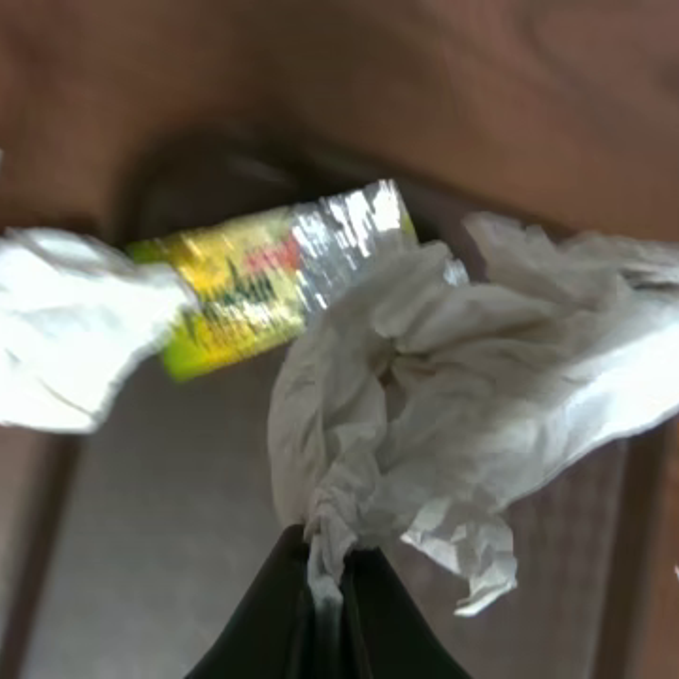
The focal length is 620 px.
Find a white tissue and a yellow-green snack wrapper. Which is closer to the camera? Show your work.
White tissue: pixel (61, 314), depth ~ 22.1 cm
Yellow-green snack wrapper: pixel (270, 264), depth ~ 25.9 cm
Compare the depths: 22.1 < 25.9
Closer: white tissue
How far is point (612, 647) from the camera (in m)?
0.323
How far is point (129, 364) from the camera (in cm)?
25.6
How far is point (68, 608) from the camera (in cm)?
24.3
